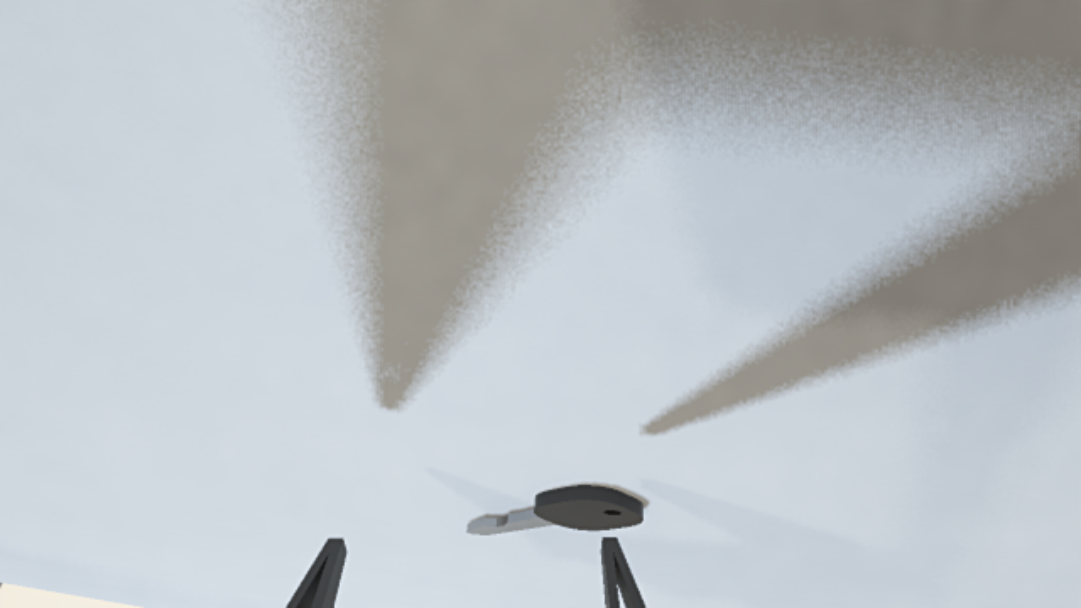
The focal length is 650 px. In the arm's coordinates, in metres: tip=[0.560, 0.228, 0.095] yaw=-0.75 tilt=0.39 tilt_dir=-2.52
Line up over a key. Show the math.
Key: at (568, 512)
Where the gripper would land: (487, 439)
Error right in the picture ~ 0.017 m
Error up in the picture ~ -0.032 m
Picture right, in the arm's axes = (cos(yaw), sin(yaw)) = (cos(-0.75), sin(-0.75)) = (0.732, -0.682)
Picture up, in the arm's axes = (-sin(yaw), cos(yaw)) = (0.682, 0.732)
Move = error right * picture right + error up * picture up = 0.017 * (0.732, -0.682) + (-0.032) * (0.682, 0.732) = (-0.009, -0.035) m
New position = tip + move = (0.560, 0.228) + (-0.009, -0.035) = (0.551, 0.193) m
Distance to move = sqrt((-0.009)**2 + (-0.035)**2) = 0.036 m
Lined up before moving (within 0.02 m)? 0.036 >= 0.02, so no
